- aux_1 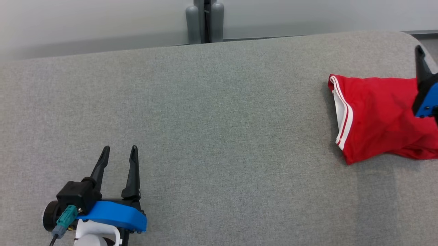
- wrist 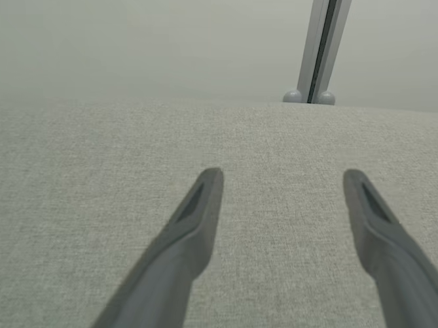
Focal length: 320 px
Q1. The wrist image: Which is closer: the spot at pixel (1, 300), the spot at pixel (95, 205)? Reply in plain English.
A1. Comparing the spot at pixel (1, 300) with the spot at pixel (95, 205), the nearer to the camera is the spot at pixel (1, 300).

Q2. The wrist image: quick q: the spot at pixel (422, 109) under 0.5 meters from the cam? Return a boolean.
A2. false

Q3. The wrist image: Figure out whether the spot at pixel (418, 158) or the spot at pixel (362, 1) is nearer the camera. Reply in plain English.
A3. Of the spot at pixel (418, 158) and the spot at pixel (362, 1), the one nearer the lens is the spot at pixel (418, 158).

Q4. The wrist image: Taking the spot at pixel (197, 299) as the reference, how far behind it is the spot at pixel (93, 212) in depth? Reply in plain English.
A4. The distance from the camera to the spot at pixel (93, 212) minus the distance to the spot at pixel (197, 299) comes out to 0.052 meters.

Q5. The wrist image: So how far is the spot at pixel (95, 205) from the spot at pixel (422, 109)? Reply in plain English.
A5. The segment joining the spot at pixel (95, 205) and the spot at pixel (422, 109) has a length of 0.720 meters.

